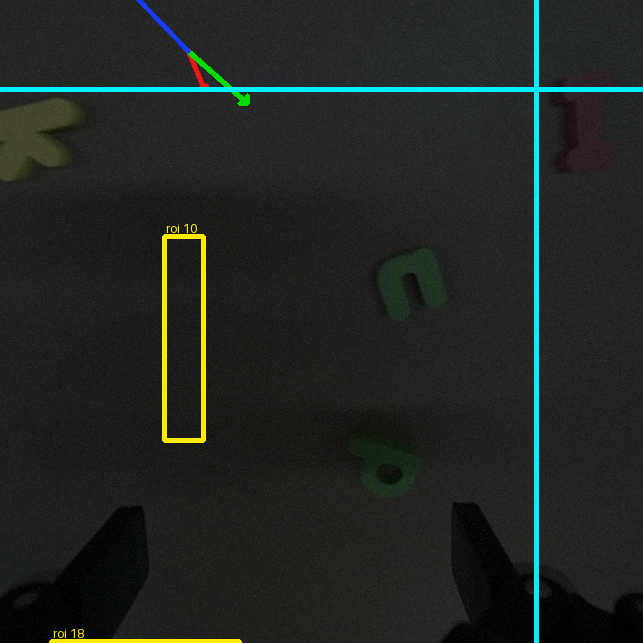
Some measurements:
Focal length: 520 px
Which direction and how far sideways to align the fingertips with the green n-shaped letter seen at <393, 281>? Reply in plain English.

About 3.3 centimetres right.

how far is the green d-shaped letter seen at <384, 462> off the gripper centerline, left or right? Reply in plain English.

Roughly 3.3 centimetres right.

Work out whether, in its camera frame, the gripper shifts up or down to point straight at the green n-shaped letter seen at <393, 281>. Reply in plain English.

The gripper should go up.

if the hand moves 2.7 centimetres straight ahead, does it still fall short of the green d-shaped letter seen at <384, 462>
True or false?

true

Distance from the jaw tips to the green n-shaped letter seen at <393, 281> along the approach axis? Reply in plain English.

Approximately 3.7 centimetres.

